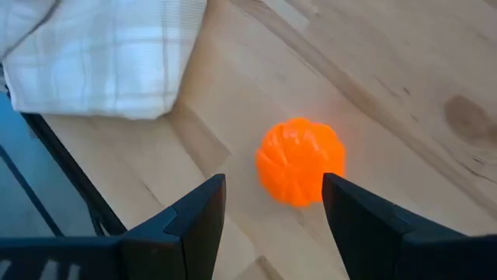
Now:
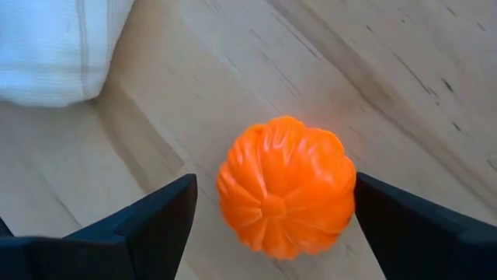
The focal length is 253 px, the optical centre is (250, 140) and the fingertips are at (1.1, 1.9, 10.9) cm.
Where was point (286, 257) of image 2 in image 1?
[301, 203]
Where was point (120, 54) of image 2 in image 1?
[185, 81]
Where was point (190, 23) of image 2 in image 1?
[232, 59]
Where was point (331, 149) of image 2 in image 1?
[326, 136]
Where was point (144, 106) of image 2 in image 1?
[202, 115]
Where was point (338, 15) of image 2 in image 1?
[330, 48]
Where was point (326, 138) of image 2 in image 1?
[324, 130]
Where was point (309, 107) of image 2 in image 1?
[314, 110]
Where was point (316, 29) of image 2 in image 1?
[316, 58]
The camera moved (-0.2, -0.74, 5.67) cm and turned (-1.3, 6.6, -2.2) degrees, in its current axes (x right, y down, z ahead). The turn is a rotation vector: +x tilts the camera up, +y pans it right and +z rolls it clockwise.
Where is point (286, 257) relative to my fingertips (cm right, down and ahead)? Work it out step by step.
Same point in image 1: (301, 203)
Lens distortion: small
Corrected for the turn = (301, 203) rotated by (1.3, -6.6, 2.2) degrees = (269, 197)
Shift in y = 197 - 257 = -60 px
Pixels from centre = 197 - 140 = 57 px
Depth = (focal length * move down - pixels from centre * move ahead) / shift = (253 * (-0.74) - 57 * 5.67) / (-60) = (-187.22 - 323.19) / (-60) = -510.41 / (-60) = 8.5 cm
Right of the camera = (x - centre x) * depth / focal length = (286 - 250) * 8.5 / 253 = 1.2 cm
Down from the camera = (y - centre y) * depth / focal length = (257 - 140) * 8.5 / 253 = 3.9 cm
Offset = (right, down, depth) - fingertips = (1.2, 3.9, 8.5) - (1.1, 1.9, 10.9) = (0.1, 2.0, -2.4) cm
Would the fingertips close on that exact spot? maybe
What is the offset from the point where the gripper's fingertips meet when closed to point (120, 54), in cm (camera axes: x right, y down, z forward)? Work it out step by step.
Same point in image 1: (185, 81)
Lens distortion: small
Corrected for the turn = (185, 81) rotated by (1.3, -6.6, 2.2) degrees = (155, 69)
Shift in x = 155 - 120 = 35 px
Pixels from centre = 155 - 250 = -95 px
Depth = (focal length * move right - pixels from centre * move ahead) / shift = (253 * (-0.2) - (-95) * 5.67) / 35 = (-50.6 - (-538.65)) / 35 = 488.05 / 35 = 13.9 cm
Right of the camera = (x - centre x) * depth / focal length = (120 - 250) * 13.9 / 253 = -7.1 cm
Down from the camera = (y - centre y) * depth / focal length = (54 - 140) * 13.9 / 253 = -4.7 cm
Offset = (right, down, depth) - fingertips = (-7.1, -4.7, 13.9) - (1.1, 1.9, 10.9) = (-8.2, -6.6, 3.0) cm
Would the fingertips close on that exact spot? no
